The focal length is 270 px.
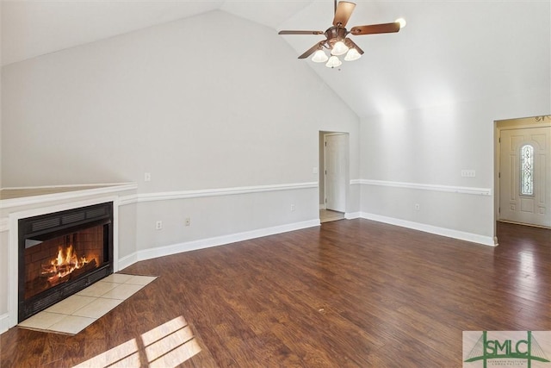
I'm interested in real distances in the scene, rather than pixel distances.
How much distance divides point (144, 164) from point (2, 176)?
1443 millimetres

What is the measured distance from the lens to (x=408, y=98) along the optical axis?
5.25 metres

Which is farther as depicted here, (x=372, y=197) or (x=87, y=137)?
(x=372, y=197)

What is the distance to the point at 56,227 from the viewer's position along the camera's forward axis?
267 centimetres

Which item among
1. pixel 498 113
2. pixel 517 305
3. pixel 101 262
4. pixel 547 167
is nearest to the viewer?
pixel 517 305

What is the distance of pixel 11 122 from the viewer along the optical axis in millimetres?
2973

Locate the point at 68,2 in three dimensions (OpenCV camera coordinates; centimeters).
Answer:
(-186, -163, 242)

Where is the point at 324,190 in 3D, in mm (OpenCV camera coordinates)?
(1369, 194, 7586)

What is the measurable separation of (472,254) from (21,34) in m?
6.07

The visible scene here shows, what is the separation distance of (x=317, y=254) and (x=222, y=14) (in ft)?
13.6

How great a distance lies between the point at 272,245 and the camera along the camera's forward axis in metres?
4.54

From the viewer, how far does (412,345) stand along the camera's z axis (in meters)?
2.03

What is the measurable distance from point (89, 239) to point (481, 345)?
3926 millimetres

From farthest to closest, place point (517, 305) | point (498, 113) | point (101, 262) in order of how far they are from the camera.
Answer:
point (498, 113), point (101, 262), point (517, 305)

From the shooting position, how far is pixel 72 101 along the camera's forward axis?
328cm

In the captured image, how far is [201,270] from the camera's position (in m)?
3.51

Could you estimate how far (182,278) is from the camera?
128 inches

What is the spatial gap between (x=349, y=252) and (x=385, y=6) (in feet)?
11.7

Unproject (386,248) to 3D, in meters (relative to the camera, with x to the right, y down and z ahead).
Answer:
(1.80, 1.04, 4.34)

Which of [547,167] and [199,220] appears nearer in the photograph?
[199,220]

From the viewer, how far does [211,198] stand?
443 centimetres

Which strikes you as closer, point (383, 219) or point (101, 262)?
point (101, 262)

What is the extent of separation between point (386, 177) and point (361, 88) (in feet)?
6.75
